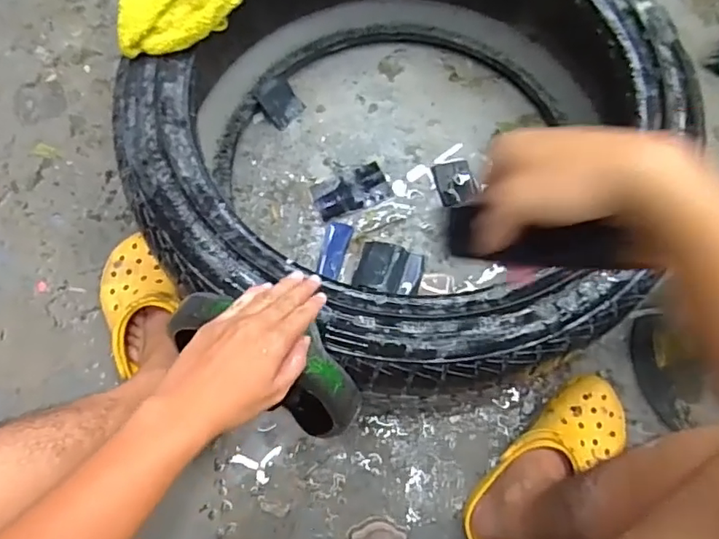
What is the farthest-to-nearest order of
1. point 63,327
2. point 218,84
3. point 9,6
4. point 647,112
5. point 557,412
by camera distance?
point 9,6
point 218,84
point 63,327
point 557,412
point 647,112

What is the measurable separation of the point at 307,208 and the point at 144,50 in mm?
314

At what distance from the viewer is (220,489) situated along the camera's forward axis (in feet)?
2.303

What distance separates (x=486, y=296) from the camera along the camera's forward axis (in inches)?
21.06

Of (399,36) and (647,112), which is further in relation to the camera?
(399,36)

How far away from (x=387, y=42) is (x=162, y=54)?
0.446 metres

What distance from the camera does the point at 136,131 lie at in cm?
58.6

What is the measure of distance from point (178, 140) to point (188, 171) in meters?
0.041

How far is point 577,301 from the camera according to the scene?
520 mm

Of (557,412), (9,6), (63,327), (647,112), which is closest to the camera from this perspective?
(647,112)

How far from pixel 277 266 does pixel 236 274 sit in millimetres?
40

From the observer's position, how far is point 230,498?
69.9 centimetres

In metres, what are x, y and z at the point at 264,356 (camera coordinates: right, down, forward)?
(-0.071, 0.065, 0.410)

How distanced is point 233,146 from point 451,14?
1.417 ft

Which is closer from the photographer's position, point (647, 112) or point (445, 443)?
point (647, 112)

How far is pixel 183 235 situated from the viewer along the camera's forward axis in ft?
1.792

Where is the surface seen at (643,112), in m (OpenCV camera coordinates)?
(0.324, -0.179, 0.604)

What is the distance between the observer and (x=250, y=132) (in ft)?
2.854

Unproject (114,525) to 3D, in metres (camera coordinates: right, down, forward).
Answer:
(-0.141, 0.147, 0.321)

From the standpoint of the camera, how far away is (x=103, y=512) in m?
0.317

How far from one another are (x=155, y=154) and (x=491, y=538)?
55.3cm

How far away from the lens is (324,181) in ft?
2.766

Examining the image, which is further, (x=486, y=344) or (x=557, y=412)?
(x=557, y=412)
